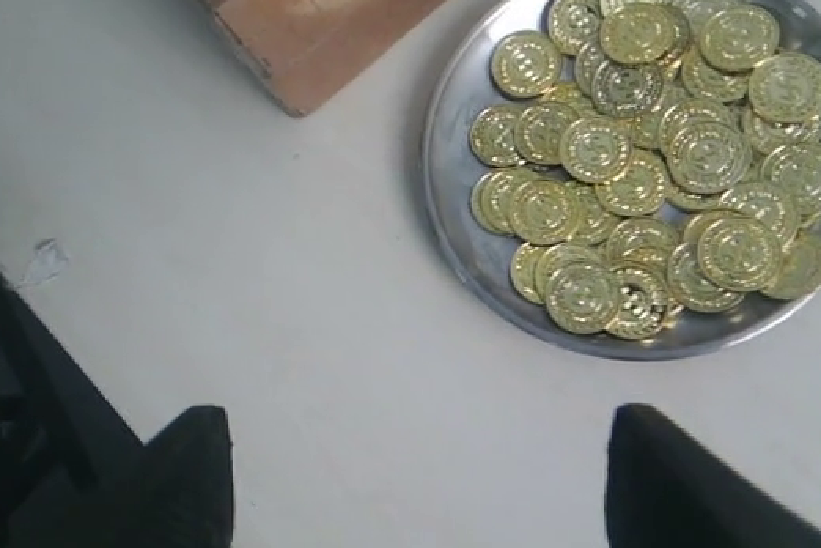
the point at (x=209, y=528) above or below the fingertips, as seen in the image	below
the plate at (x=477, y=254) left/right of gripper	right
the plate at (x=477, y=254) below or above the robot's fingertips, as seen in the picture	above
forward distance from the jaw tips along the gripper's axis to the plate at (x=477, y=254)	24.9 centimetres
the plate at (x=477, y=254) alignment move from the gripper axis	right 3.4 centimetres, down 6.3 centimetres
